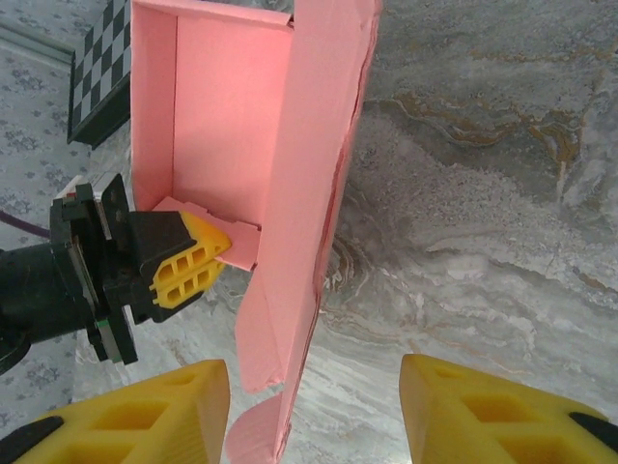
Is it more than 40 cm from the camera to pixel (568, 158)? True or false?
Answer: False
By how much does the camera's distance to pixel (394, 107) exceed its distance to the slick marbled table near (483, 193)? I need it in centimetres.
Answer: 4.7 cm
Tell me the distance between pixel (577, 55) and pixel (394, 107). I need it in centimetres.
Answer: 11.1 cm
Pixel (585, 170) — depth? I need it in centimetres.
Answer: 19.4 cm
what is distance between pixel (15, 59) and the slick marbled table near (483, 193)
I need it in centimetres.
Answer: 79.8 cm
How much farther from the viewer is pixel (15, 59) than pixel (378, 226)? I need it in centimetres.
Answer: 37.7 cm
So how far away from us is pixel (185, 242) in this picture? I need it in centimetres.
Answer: 23.7 cm
